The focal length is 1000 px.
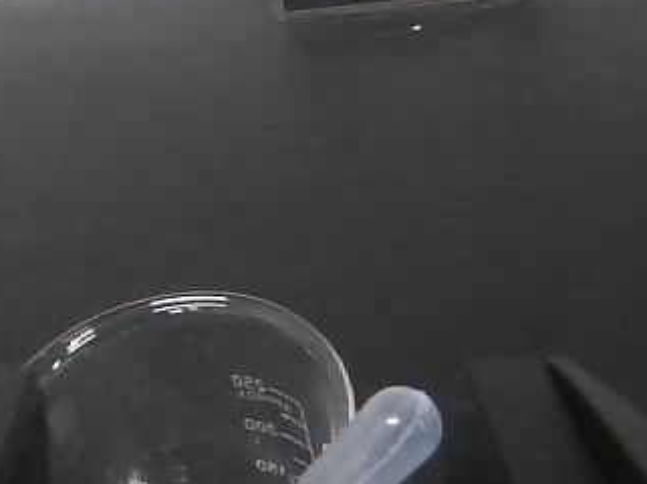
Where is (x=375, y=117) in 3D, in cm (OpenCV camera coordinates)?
(2.6, -6.1, 48.8)

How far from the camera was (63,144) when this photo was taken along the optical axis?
51.8cm

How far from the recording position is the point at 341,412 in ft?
0.64

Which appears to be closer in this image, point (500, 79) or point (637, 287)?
point (637, 287)

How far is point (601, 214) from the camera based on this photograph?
39.9 cm

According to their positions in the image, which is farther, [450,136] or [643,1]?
[643,1]

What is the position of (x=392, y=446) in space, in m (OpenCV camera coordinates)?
(0.010, 0.031, 0.157)

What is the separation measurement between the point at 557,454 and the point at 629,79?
0.41 metres

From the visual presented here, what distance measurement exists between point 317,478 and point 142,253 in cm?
26.8

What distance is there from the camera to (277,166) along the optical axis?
1.534 feet

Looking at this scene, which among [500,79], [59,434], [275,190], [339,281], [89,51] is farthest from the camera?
[89,51]

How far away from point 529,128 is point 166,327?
27.2 cm

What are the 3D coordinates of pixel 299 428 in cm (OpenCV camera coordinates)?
(-0.6, 4.2, 23.1)

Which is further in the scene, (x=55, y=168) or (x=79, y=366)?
(x=55, y=168)

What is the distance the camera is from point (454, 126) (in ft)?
1.54

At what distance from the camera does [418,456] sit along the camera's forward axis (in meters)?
0.16

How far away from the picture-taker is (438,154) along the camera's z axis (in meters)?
0.45

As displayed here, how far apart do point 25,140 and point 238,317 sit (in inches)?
13.52

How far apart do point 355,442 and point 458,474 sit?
0.187 feet

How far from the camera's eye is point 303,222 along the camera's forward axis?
427 mm

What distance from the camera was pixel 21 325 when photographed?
1.318ft

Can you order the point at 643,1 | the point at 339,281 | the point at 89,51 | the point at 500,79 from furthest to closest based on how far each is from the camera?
the point at 89,51
the point at 643,1
the point at 500,79
the point at 339,281

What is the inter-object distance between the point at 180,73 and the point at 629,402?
13.02 inches
